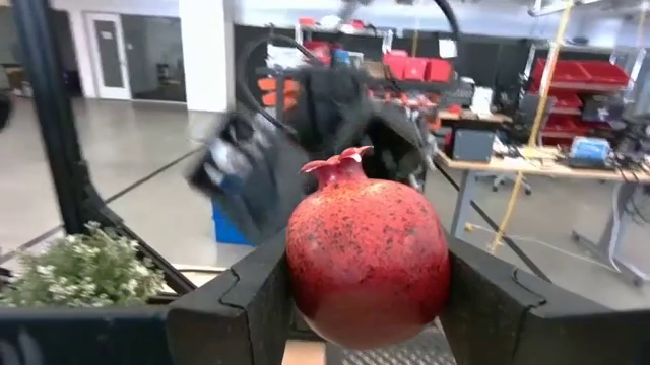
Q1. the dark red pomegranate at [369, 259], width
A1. Approximately 4.1 cm.

